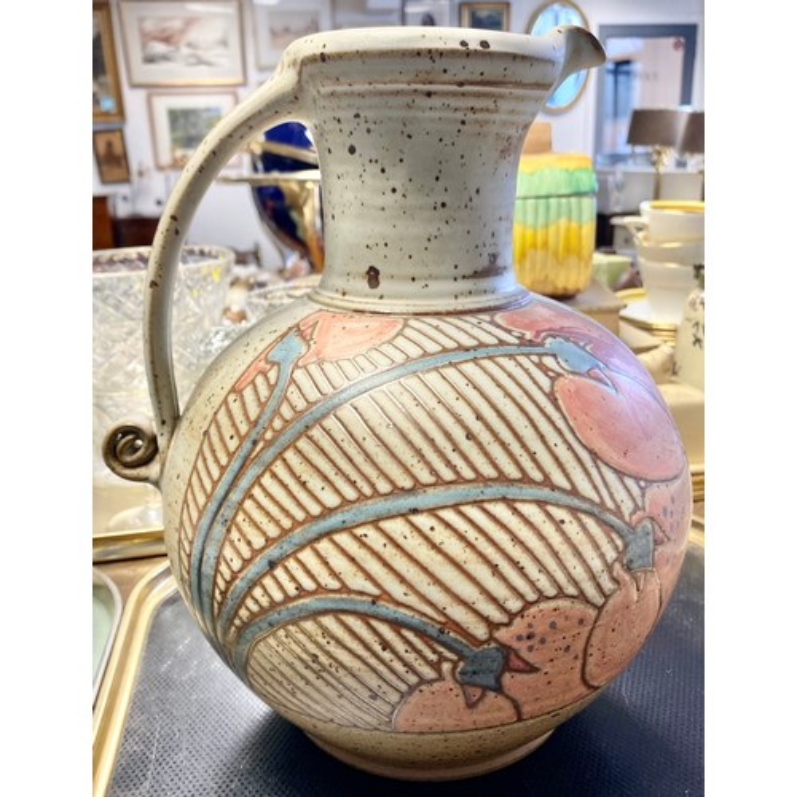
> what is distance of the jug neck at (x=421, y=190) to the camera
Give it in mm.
514 millimetres.
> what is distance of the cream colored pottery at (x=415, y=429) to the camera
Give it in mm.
482 millimetres.
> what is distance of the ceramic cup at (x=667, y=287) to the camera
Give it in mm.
1102 millimetres.
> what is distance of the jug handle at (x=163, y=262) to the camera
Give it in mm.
551 millimetres.
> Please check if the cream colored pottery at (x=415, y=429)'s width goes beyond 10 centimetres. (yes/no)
Yes.
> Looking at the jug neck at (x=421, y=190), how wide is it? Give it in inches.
3.2 inches.
